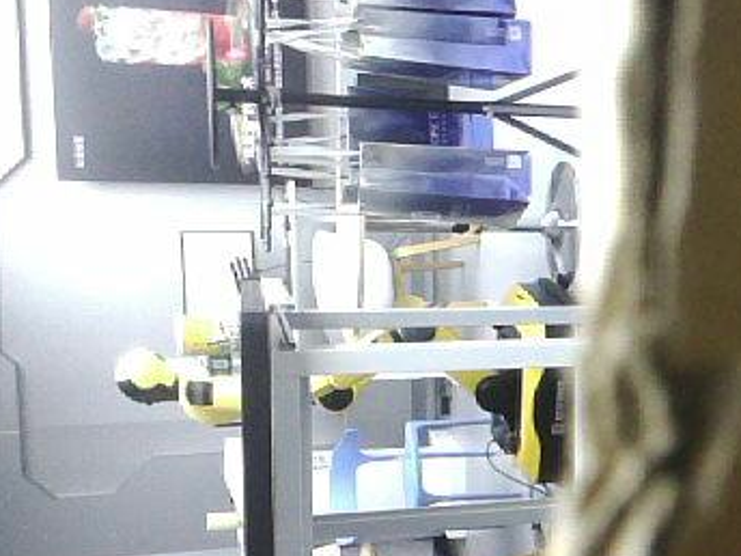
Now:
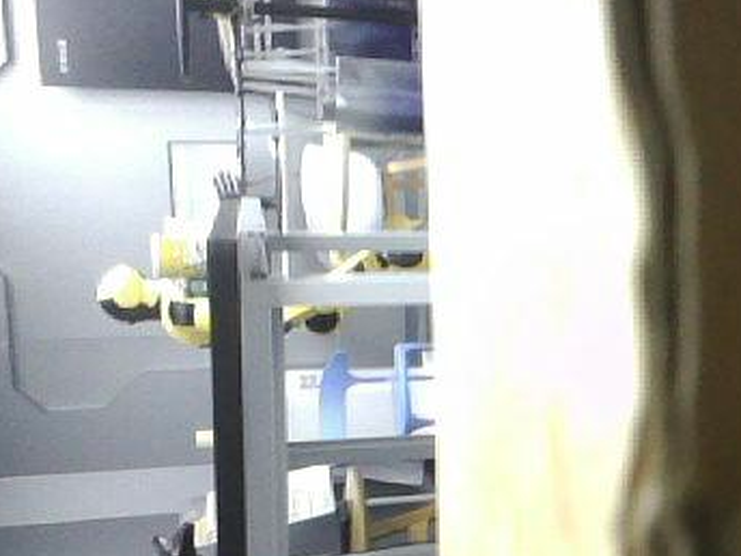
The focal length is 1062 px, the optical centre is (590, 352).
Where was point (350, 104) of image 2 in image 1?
[372, 185]
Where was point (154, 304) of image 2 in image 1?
[171, 385]
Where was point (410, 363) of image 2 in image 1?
[420, 440]
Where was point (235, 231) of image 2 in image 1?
[265, 305]
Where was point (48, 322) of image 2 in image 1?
[61, 409]
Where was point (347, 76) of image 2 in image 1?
[370, 159]
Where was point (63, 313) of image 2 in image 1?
[75, 400]
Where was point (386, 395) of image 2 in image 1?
[396, 473]
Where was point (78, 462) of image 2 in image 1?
[88, 549]
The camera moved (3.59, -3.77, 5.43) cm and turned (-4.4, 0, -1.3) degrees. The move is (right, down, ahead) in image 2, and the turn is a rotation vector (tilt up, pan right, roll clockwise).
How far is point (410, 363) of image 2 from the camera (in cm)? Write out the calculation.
Same point in image 1: (420, 440)
Lens distortion: small
Corrected for the turn = (420, 440) rotated by (4.4, 0, 1.3) degrees = (420, 354)
Disparity in x = 420 - 410 = 10 px
Pixels from centre = 420 - 590 = -170 px
Depth = (focal length * move right - pixels from centre * move ahead) / disparity = (1062 * 3.59 - (-170) * 5.43) / 10 = (3812.58 - (-923.1)) / 10 = 4735.68 / 10 = 473.6 cm
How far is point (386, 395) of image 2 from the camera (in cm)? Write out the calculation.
Same point in image 1: (396, 473)
Lens distortion: small
Corrected for the turn = (396, 473) rotated by (4.4, 0, 1.3) degrees = (395, 387)
Disparity in x = 395 - 386 = 9 px, too small to triangulate
Depth: about 479.2 cm
